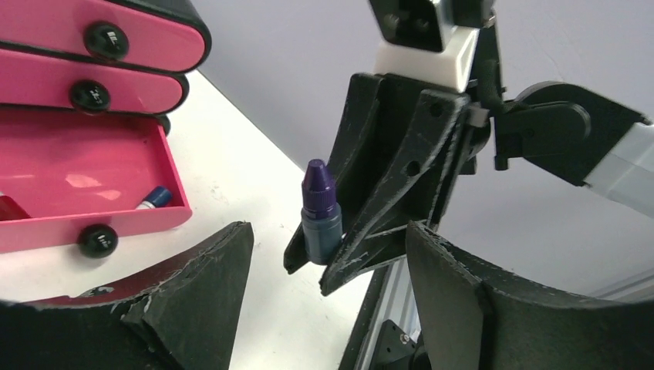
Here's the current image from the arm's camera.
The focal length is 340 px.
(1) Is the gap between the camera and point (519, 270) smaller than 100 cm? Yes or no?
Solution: Yes.
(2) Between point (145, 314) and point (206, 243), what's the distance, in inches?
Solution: Just about 1.9 in.
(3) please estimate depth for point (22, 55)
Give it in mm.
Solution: 244 mm from the camera.
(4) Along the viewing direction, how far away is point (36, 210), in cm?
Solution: Point (36, 210) sits about 28.6 cm away.
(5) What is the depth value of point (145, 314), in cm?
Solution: Approximately 6.5 cm.
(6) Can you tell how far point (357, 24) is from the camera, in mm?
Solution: 538 mm, roughly.
